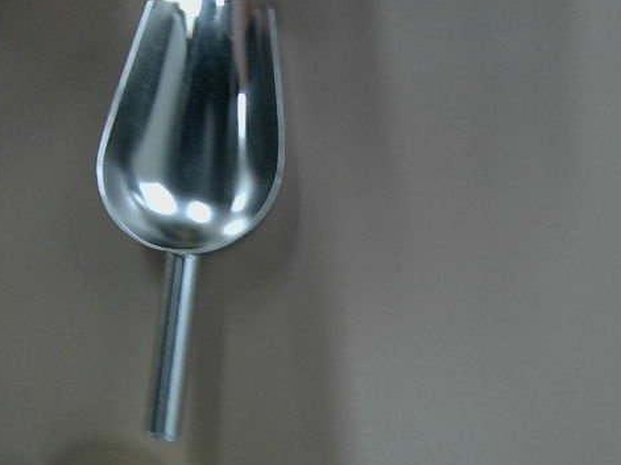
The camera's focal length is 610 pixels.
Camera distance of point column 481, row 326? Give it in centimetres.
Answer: 33.5cm
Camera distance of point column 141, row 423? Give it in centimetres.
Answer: 36.9cm
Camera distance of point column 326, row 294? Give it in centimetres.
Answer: 34.9cm
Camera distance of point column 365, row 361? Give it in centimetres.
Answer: 34.6cm
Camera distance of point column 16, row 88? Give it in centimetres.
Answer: 37.8cm
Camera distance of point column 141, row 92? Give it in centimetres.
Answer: 32.8cm
